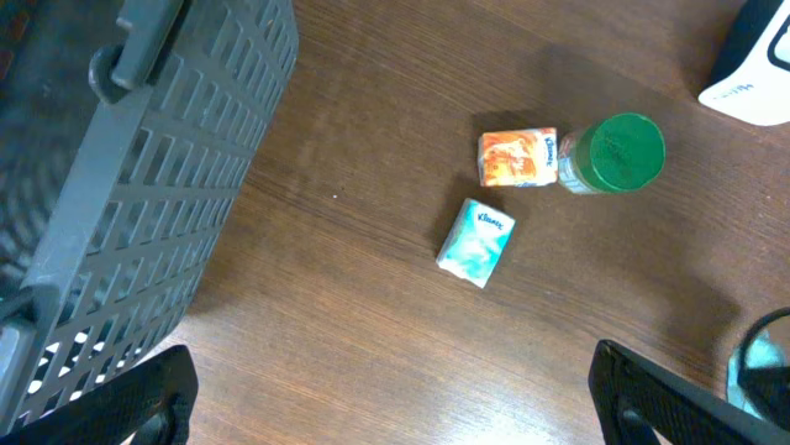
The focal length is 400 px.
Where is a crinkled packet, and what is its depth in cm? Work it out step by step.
Location: (478, 236)
Endpoints: (459, 277), (492, 209)
Apparent size = sqrt((492 - 459)^2 + (277 - 209)^2) = 76 px
Physical size: about 7.4 cm
Distance = focal length * physical size / apparent size = 400 * 7.4 / 76 = 38.9 cm
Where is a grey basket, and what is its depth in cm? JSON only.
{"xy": [111, 271], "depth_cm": 20.9}
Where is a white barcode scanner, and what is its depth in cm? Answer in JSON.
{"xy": [747, 90], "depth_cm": 37.9}
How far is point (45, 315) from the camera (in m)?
0.170
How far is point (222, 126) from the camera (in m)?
0.276
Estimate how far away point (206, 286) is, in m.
0.416
